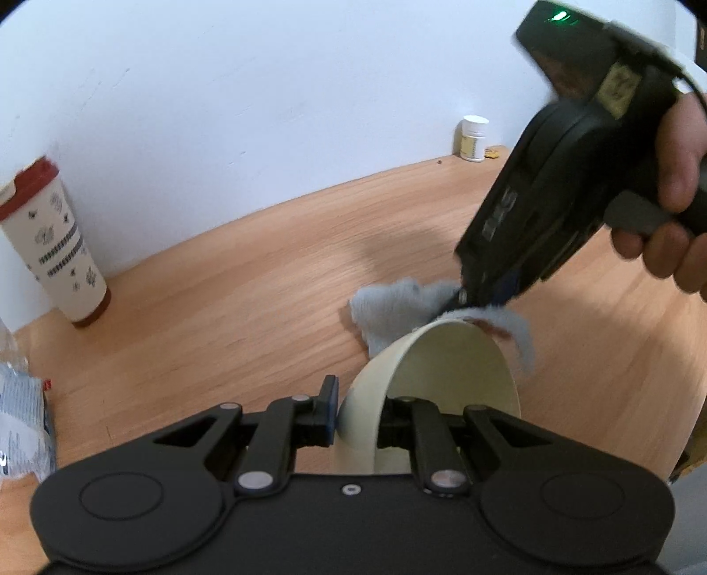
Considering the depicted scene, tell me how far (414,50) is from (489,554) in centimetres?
47.0

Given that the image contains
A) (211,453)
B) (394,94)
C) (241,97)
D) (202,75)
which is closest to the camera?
(211,453)

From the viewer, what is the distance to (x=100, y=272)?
32.7cm

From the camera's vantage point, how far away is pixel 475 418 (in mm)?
83

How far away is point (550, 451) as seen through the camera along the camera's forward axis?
61 millimetres

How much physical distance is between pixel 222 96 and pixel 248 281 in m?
0.202

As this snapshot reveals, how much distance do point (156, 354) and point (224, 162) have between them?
0.222 metres

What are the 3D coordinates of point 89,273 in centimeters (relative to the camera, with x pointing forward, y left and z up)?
(27.6, 28.2, 2.6)

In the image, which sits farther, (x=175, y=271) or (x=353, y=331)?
(x=175, y=271)

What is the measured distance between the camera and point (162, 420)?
0.681 feet

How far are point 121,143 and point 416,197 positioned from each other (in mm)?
348

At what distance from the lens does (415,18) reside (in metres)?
0.300

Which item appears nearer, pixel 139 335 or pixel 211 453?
pixel 211 453

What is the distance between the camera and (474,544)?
0.128 ft

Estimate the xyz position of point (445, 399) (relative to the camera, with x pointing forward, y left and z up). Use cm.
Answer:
(16.6, -5.1, -5.4)

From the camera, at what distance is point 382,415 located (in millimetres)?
101

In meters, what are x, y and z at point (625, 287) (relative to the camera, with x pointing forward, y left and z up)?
(0.248, -0.277, 0.010)

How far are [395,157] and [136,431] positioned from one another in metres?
0.446

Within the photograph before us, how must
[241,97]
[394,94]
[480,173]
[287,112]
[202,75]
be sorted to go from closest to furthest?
[202,75], [241,97], [287,112], [394,94], [480,173]

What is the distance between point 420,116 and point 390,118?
0.165 feet

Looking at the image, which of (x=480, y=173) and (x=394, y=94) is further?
(x=480, y=173)

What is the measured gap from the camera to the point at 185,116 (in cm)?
27.8

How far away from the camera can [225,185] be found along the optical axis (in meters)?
0.355
